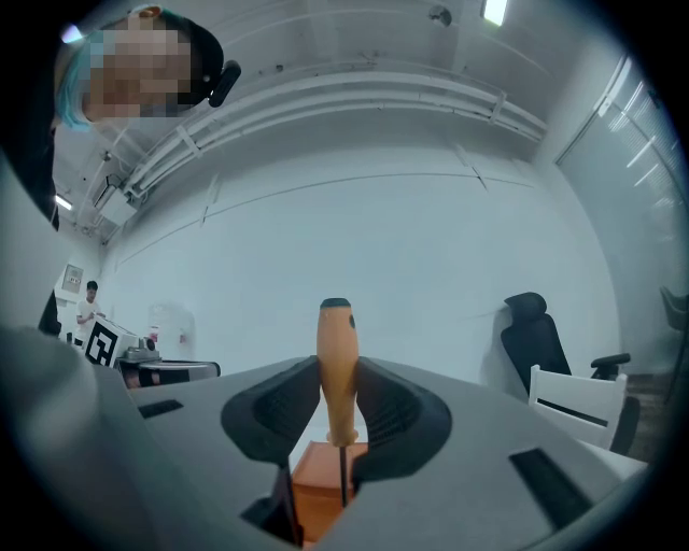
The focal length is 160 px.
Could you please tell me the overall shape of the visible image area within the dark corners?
Roughly circular, like a fisheye view

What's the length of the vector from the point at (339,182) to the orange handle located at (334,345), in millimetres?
1297mm

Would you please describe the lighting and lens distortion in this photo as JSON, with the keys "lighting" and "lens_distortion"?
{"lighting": "indoor, with bright ceiling lights", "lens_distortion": "strong fisheye curvature"}

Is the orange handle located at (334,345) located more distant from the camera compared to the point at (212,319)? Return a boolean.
false

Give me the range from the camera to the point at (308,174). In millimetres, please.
1212mm

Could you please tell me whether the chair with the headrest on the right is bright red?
No, it is black.

